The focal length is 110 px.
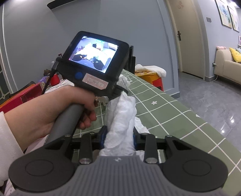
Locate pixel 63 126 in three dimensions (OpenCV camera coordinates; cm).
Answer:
(-6.4, 2.9, 11.6)

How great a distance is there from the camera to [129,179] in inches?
1.69

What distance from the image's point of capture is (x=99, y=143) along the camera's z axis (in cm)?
8.5

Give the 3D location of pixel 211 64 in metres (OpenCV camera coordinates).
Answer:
(1.824, -0.738, 1.577)

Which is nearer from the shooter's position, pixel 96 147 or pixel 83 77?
pixel 96 147

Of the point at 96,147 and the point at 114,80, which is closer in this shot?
the point at 96,147

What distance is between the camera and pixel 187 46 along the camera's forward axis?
1977 mm

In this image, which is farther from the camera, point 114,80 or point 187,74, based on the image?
point 187,74

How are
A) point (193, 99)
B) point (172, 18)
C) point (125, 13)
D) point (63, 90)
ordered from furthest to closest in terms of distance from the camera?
point (172, 18), point (193, 99), point (125, 13), point (63, 90)

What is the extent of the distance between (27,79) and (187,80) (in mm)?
2697

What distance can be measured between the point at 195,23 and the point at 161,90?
181.8cm

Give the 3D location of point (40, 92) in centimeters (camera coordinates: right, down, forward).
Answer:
(-22.2, -2.4, 26.4)

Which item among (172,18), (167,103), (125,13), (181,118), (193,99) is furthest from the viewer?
(172,18)

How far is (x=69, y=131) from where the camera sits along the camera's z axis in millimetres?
119

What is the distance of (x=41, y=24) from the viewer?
0.787 meters

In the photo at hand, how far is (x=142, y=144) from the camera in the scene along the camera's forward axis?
3.37 inches

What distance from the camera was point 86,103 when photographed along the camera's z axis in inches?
5.38

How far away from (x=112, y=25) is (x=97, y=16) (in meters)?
0.188

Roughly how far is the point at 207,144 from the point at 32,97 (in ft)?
1.187

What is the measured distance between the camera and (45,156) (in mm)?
52

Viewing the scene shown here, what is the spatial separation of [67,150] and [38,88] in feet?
0.904

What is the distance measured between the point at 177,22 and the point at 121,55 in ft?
9.288

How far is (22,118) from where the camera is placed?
0.089m
